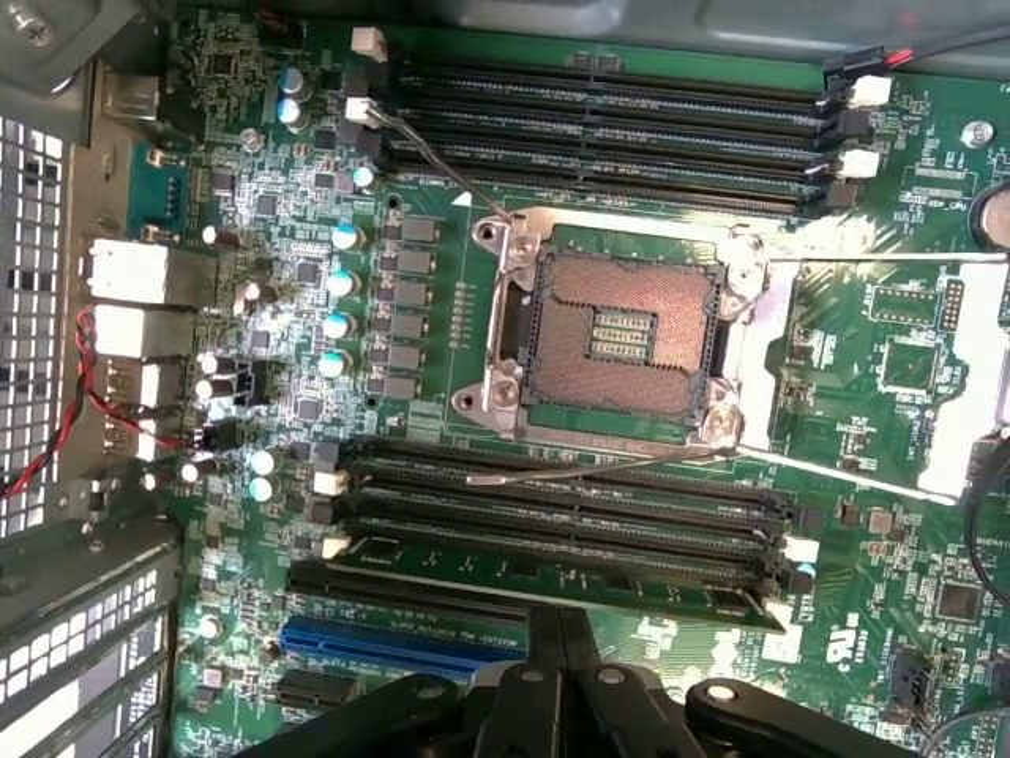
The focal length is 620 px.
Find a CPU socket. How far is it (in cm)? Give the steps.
Pixel: (620, 332)
Endpoints: (532, 324), (711, 345)
Size in pixels = sqrt((711 - 532)**2 + (345 - 324)**2) = 180 px
True size ~ 5.8 cm
Depth = focal length * true size / size in pixels = 620 * 5.8 / 180 = 20.0 cm
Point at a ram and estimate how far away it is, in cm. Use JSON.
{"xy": [545, 572], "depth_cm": 20.0}
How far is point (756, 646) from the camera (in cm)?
20.9
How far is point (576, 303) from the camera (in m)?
0.203
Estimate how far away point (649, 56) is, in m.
0.195
